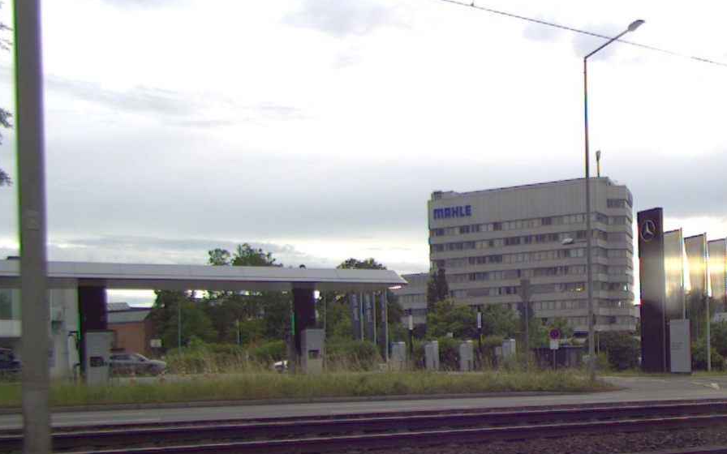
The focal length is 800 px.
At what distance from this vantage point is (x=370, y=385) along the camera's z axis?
2278cm

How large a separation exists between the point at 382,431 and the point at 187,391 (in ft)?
42.6

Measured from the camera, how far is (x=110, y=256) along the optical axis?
108ft

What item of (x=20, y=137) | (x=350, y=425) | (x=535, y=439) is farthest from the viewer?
(x=350, y=425)

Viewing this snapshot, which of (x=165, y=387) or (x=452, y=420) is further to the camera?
(x=165, y=387)

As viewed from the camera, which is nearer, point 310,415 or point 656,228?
point 310,415

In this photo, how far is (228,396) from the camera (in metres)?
21.2

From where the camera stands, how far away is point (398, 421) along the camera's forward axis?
36.5ft

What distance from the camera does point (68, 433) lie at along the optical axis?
387 inches

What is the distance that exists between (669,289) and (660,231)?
10.7 ft

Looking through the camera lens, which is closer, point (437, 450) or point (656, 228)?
point (437, 450)

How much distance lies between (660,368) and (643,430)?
28435 millimetres

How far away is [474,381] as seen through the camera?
24210mm

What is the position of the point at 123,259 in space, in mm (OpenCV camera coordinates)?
(-8850, 1335, 32734)

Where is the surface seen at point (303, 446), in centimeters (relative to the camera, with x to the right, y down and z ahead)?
(-67, 239, 916)

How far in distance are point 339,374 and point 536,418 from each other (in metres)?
11.8

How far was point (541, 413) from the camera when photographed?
1197cm

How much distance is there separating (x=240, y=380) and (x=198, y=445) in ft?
44.2

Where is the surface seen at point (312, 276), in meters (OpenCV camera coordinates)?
(-2.05, 2.08, 35.30)

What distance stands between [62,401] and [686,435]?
14896 mm

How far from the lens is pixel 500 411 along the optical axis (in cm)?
1175

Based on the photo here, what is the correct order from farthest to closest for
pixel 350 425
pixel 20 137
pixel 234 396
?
pixel 234 396 > pixel 350 425 > pixel 20 137

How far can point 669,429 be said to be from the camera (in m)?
10.2
